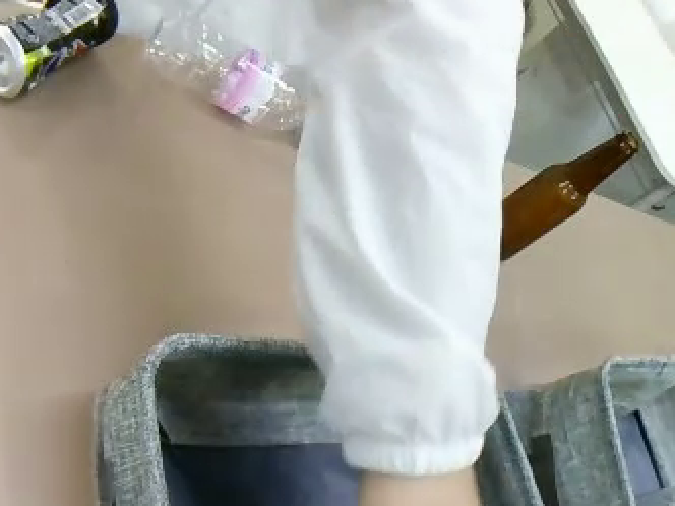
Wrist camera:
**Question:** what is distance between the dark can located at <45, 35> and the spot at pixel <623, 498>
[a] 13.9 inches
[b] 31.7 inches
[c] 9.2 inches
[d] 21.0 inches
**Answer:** [d]

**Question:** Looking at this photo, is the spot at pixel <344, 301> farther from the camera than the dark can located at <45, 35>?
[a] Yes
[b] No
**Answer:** [b]

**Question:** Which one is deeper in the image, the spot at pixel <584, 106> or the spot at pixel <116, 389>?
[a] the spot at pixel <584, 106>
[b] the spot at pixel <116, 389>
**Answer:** [a]

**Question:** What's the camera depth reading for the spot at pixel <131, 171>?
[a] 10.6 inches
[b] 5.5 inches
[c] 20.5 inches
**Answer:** [c]

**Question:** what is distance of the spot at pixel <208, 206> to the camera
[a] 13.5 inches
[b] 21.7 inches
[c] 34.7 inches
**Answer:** [b]

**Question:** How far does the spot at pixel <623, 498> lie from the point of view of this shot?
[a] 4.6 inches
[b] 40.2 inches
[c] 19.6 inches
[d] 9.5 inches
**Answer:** [c]

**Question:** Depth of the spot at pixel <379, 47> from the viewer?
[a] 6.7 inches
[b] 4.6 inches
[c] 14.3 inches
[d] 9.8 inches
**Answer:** [c]

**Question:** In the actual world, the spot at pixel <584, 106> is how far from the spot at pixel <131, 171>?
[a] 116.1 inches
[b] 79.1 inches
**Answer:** [b]

